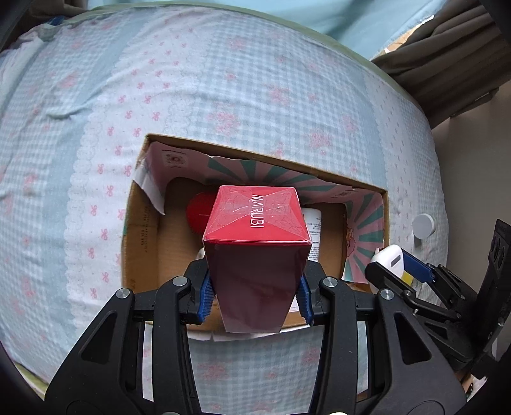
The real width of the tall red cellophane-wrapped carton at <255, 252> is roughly 1.7in.
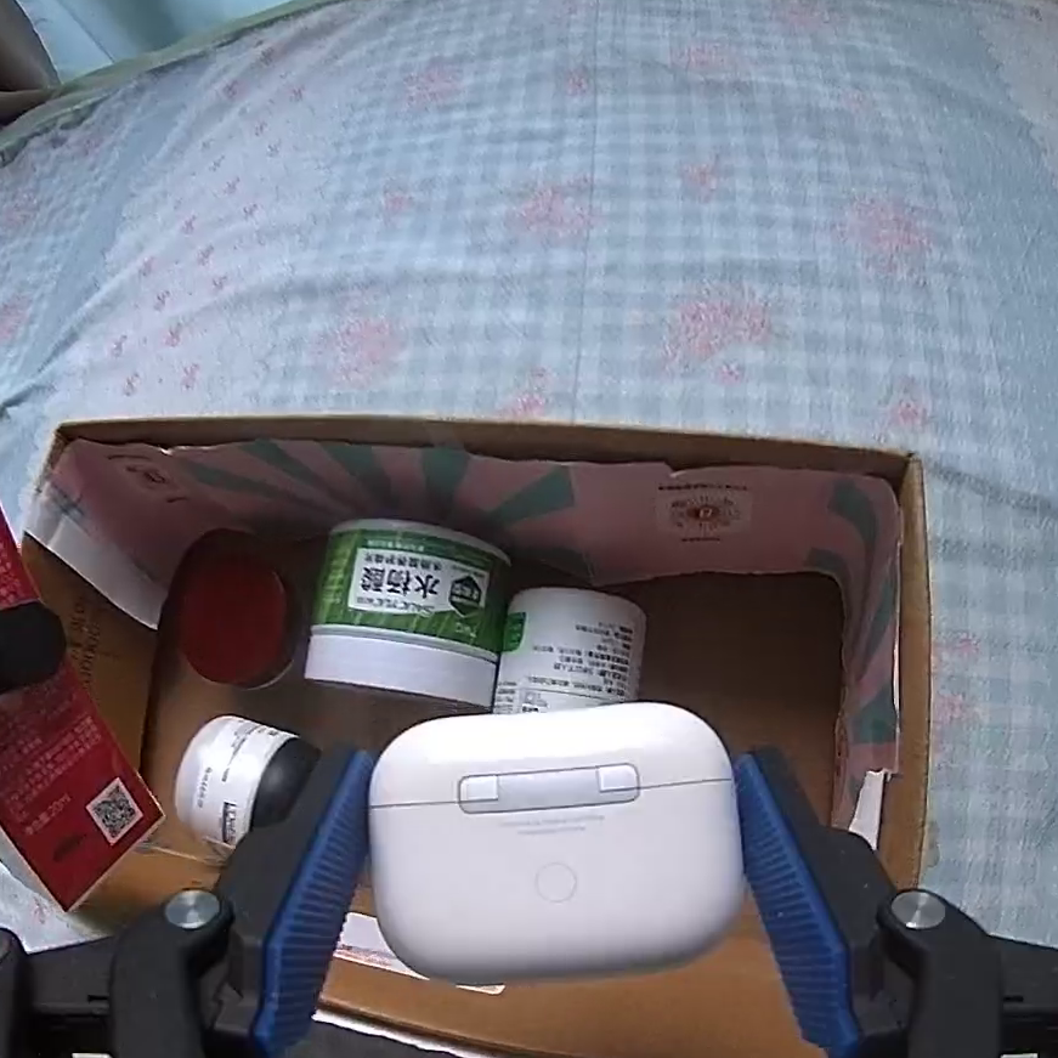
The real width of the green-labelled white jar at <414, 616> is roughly 2.4in.
